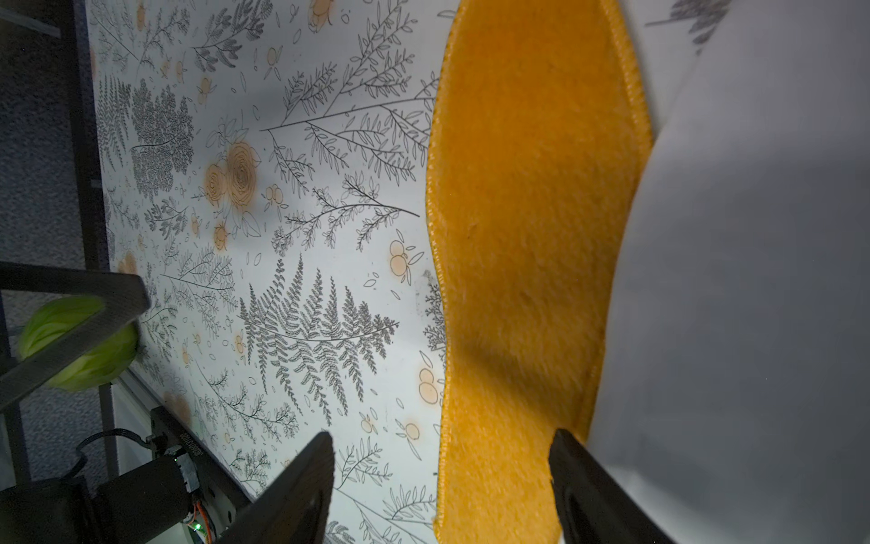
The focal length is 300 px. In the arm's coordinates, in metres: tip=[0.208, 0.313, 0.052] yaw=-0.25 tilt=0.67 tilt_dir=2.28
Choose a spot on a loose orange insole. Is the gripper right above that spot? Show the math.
Loose orange insole: at (532, 212)
Where the gripper would land: (486, 401)
Error right in the image ≈ 0.015 m
Error up in the image ≈ 0.069 m
Image right, in the arm's axes = (cos(yaw), sin(yaw)) = (cos(-0.25), sin(-0.25)) = (0.969, -0.247)
Image up, in the arm's axes = (-sin(yaw), cos(yaw)) = (0.247, 0.969)
Move = error right × image right + error up × image up = 0.015 × (0.969, -0.247) + 0.069 × (0.247, 0.969) = (0.032, 0.063) m
Goal = tip + move = (0.208, 0.313) + (0.032, 0.063) = (0.240, 0.376) m
Length of the move = √(0.032² + 0.063²) = 0.071 m
Lined up (within 0.02 m)? 0.071 ≥ 0.02, so no
